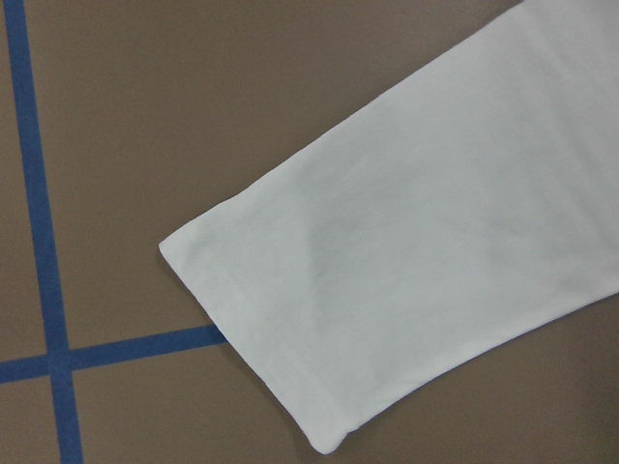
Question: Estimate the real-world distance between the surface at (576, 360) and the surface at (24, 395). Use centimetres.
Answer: Approximately 28.0 cm.

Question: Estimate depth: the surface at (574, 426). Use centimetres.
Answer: Approximately 23.7 cm.

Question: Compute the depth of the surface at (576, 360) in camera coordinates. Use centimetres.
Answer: Approximately 24.1 cm.

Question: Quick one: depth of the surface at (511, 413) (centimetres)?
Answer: Approximately 23.5 cm.

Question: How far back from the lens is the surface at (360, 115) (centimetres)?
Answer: Approximately 24.1 cm.

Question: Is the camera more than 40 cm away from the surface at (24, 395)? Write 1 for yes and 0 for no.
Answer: 0

